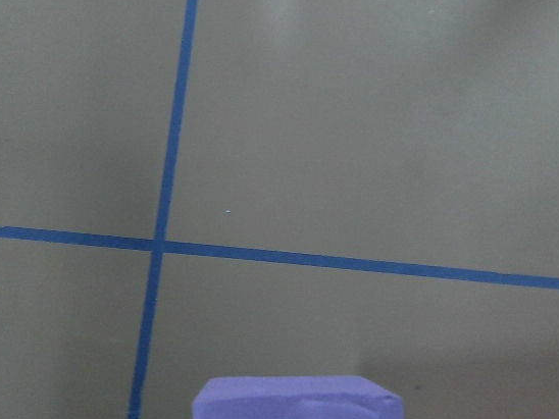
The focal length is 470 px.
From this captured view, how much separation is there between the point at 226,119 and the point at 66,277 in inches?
7.57

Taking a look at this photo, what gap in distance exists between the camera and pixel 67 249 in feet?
1.29

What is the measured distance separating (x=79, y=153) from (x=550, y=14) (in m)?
0.46

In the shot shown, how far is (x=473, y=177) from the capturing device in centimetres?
43.6

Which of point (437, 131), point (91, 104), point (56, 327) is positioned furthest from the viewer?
point (437, 131)

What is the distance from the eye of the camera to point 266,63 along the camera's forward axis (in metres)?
0.43

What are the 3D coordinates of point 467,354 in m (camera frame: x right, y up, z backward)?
(0.162, -0.125, -0.413)

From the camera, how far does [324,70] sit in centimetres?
43.7

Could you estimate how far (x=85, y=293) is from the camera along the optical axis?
1.274 feet

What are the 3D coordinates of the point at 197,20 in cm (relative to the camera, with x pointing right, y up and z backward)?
(-7.5, 17.3, -43.3)

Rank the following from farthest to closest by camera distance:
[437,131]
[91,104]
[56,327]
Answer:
[437,131]
[91,104]
[56,327]

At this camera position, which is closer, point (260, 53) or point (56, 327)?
point (56, 327)

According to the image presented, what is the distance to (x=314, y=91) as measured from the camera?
434 mm

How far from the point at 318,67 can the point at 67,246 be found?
272 mm

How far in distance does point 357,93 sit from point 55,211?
11.27 inches

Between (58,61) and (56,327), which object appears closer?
(56,327)

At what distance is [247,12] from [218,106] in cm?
9.5

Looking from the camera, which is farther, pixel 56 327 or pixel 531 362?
pixel 531 362

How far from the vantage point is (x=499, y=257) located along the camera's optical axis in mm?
428

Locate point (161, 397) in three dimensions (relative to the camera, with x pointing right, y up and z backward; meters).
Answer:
(-0.096, -0.153, -0.383)

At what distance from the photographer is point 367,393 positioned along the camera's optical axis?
18.9cm

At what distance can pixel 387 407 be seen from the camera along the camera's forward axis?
0.611 feet

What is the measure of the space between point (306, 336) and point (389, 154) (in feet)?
0.58
